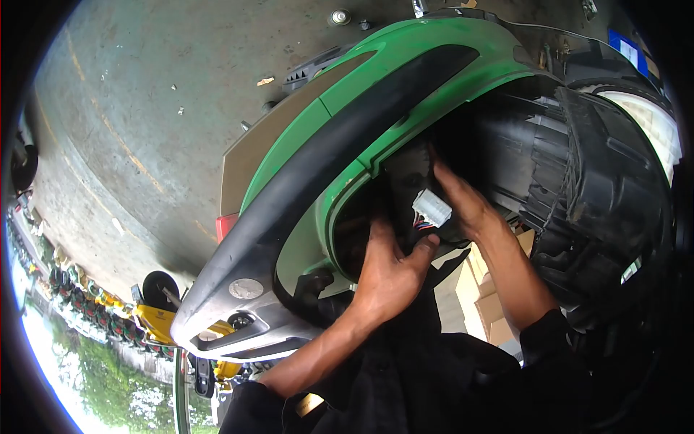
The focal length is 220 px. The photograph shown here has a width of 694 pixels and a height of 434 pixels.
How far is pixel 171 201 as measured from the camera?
114.8 centimetres

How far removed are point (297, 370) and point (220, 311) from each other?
122 mm

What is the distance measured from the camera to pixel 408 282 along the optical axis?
0.192 metres

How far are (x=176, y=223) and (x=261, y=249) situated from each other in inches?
64.84

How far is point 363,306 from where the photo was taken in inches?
8.17

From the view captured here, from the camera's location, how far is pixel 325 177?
148 mm

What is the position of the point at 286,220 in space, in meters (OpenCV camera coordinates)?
(-0.043, 0.004, 0.150)

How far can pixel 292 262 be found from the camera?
0.889ft

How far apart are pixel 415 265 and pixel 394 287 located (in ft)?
0.092

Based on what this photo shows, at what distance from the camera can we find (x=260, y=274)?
0.165 metres

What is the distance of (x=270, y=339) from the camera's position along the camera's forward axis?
249mm

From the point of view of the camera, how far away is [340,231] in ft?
0.965

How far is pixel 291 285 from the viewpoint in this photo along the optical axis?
28.7 centimetres

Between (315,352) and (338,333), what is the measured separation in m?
0.042

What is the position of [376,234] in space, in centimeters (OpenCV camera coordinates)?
(2.8, 2.0, 22.3)

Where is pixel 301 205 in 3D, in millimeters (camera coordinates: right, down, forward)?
(-32, -7, 149)

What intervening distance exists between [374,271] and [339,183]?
0.295ft
